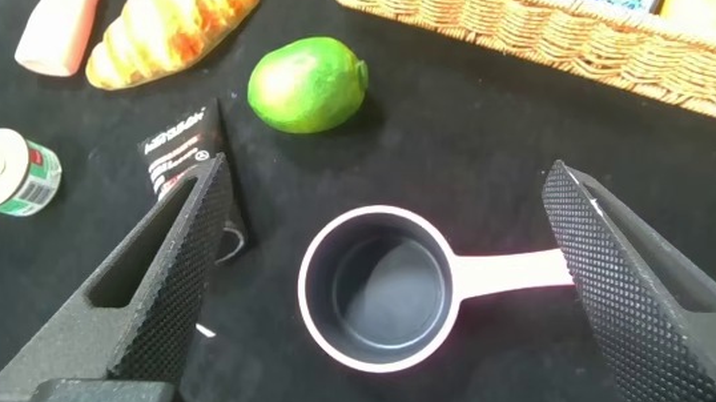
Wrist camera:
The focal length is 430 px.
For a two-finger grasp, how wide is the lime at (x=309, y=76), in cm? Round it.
I'd estimate 8 centimeters.
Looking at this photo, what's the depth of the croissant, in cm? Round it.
It's 33 centimeters away.
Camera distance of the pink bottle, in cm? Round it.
I'd say 37 centimeters.
